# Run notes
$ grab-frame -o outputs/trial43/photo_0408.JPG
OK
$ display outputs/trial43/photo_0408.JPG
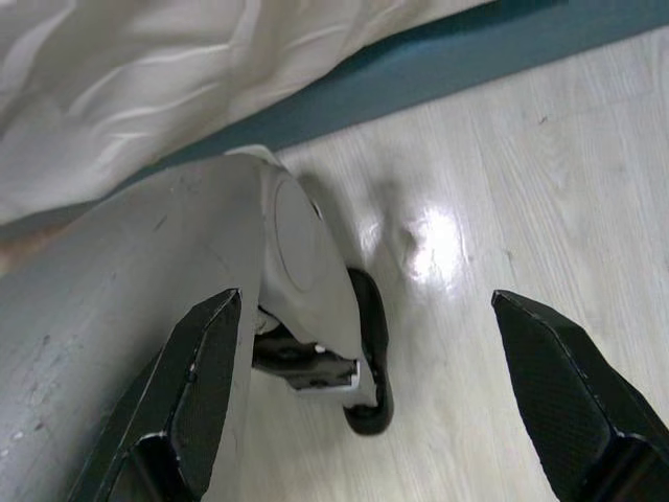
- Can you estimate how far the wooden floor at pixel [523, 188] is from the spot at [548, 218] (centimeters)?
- 4.8 centimeters
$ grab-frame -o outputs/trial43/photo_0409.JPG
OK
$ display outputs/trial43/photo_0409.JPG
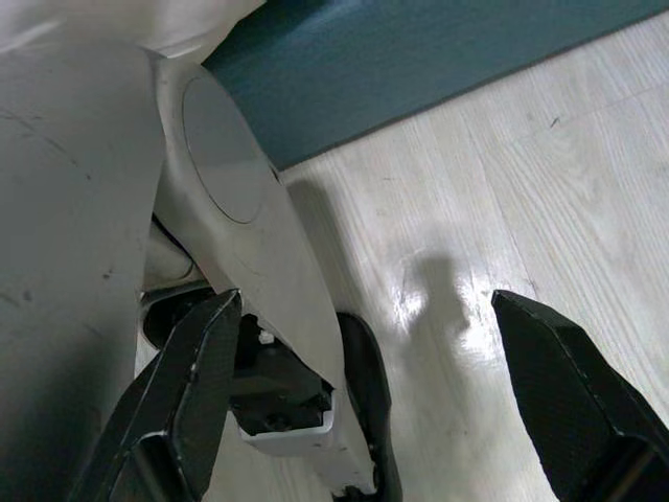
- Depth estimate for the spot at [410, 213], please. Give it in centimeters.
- 51.2 centimeters
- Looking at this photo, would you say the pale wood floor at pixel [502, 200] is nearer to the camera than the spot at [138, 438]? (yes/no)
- no
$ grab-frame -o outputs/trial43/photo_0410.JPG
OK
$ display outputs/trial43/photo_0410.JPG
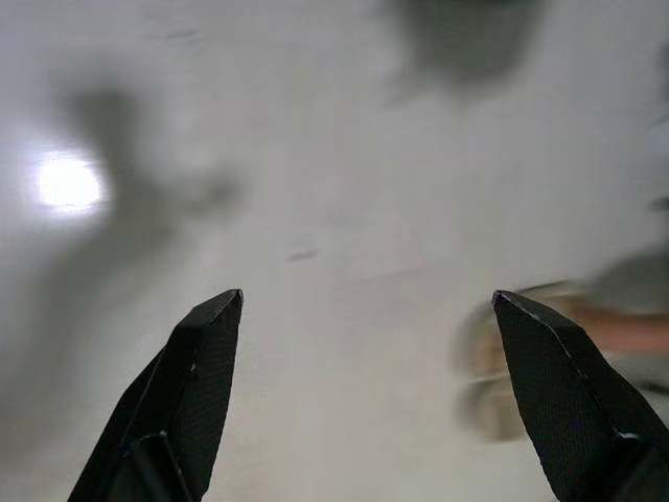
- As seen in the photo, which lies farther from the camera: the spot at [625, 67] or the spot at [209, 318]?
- the spot at [625, 67]
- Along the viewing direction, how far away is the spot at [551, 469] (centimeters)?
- 8.5 centimeters
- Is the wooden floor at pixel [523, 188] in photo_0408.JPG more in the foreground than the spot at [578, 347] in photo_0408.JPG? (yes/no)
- no
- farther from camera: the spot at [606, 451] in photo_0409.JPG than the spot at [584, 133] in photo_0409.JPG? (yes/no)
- no
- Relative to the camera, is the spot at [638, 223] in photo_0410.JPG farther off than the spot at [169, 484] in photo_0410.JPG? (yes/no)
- yes
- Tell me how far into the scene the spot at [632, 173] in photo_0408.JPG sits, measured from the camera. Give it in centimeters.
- 51.4 centimeters
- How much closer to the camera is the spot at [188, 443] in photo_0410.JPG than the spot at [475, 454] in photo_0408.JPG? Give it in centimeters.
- 46.6 centimeters
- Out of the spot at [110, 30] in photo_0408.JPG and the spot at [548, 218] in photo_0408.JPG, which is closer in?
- the spot at [110, 30] in photo_0408.JPG
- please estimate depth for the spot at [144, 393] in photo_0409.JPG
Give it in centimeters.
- 7.2 centimeters
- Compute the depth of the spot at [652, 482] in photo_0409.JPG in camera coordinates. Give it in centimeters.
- 6.7 centimeters
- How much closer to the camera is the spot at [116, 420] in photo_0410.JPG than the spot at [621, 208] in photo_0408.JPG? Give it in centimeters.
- 44.8 centimeters
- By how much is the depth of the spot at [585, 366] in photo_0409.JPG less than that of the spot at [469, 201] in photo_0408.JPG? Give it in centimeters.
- 46.4 centimeters
